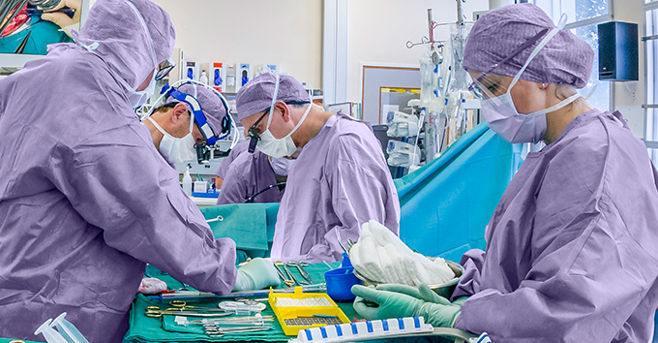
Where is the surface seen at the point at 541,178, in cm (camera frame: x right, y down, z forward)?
(47, 2, 127)

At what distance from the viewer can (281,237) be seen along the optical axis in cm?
268

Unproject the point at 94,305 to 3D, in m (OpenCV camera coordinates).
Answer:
(-0.59, 0.34, 1.42)

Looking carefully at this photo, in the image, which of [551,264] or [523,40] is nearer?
[551,264]

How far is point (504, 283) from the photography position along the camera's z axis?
4.16 feet

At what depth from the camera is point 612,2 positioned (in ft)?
13.9

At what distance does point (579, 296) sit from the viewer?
1.02 meters

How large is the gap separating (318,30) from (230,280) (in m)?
5.34

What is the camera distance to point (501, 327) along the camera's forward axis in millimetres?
1089

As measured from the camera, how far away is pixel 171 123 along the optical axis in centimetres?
256

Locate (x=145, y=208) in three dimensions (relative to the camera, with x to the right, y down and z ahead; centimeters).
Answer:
(-44, 9, 136)

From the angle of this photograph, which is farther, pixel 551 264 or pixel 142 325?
pixel 142 325

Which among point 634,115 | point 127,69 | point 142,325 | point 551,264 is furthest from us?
point 634,115

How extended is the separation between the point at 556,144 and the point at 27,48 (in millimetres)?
2455

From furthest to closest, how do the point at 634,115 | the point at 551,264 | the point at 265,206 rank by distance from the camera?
the point at 634,115 > the point at 265,206 > the point at 551,264

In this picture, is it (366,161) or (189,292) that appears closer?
(189,292)

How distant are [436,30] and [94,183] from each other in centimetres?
616

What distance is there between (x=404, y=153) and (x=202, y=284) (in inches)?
115

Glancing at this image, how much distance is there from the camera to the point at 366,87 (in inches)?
266

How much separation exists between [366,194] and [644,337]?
1320 millimetres

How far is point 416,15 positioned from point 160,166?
5.83m

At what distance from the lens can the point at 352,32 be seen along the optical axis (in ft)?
21.8

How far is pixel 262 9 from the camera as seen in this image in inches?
249
